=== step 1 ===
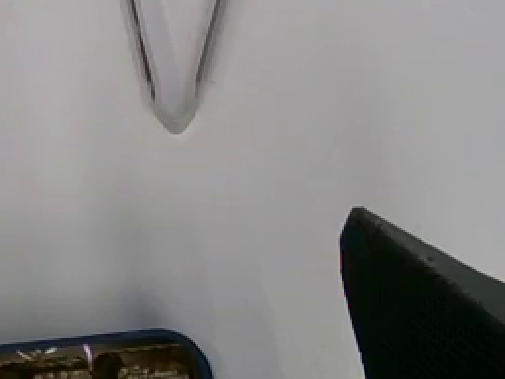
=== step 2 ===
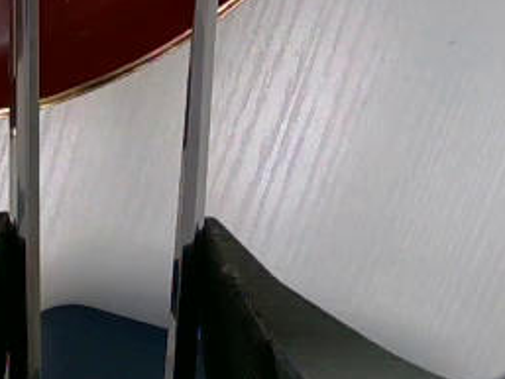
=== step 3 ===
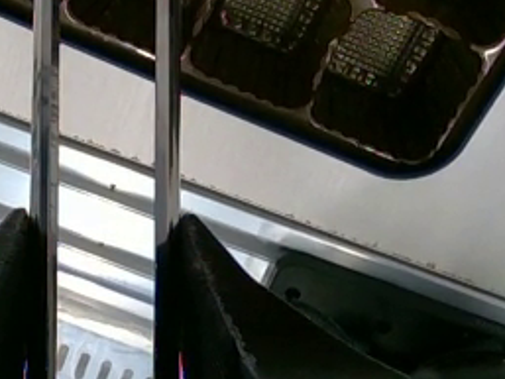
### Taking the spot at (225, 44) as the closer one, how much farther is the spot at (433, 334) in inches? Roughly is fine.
3 inches

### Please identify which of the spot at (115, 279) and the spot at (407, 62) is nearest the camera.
The spot at (407, 62)

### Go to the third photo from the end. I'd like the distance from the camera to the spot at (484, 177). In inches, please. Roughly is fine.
15 inches

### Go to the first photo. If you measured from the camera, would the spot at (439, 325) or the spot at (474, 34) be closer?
The spot at (439, 325)

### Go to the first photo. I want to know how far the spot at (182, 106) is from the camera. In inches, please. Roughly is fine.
16 inches

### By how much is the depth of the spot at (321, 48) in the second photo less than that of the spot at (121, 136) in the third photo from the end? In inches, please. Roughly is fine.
6 inches

